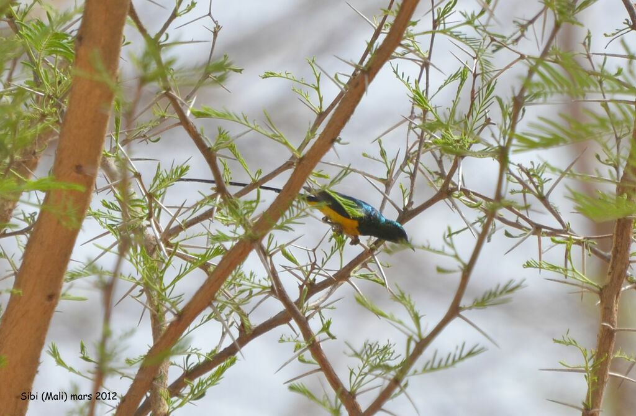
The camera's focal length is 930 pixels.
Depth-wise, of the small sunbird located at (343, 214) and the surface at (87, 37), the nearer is the surface at (87, 37).
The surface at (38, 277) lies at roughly 42.0 centimeters from the camera.
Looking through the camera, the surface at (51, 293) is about 42.4 centimeters away.
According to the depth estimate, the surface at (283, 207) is 41.1 centimeters from the camera.
